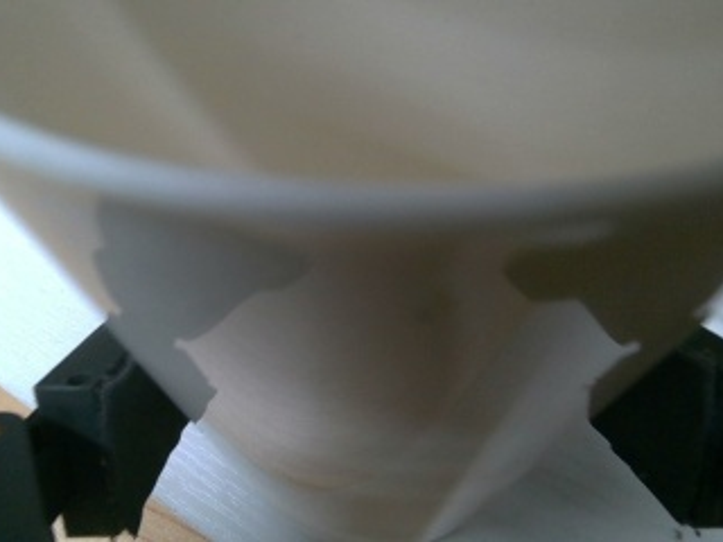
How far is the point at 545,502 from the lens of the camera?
0.360 ft

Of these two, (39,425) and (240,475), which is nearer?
(39,425)

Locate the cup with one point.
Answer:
[394, 373]

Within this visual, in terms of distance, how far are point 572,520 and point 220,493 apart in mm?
77

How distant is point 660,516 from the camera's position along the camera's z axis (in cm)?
10.9

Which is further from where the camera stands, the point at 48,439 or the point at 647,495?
the point at 647,495

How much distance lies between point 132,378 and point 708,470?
0.261 feet

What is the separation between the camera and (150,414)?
2.87 inches

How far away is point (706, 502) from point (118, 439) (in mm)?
80

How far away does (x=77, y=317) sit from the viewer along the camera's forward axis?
0.447 feet

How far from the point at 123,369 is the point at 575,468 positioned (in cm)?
9.9

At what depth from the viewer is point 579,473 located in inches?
4.45

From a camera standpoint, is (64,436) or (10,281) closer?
(64,436)

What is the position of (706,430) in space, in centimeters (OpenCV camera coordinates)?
(4.5, 2.1, 6.6)

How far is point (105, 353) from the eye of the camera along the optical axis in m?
0.070

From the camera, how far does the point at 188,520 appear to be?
10.7 centimetres

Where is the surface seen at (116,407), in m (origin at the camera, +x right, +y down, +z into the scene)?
(-0.033, 0.018, 0.064)

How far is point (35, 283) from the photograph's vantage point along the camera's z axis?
0.143 metres
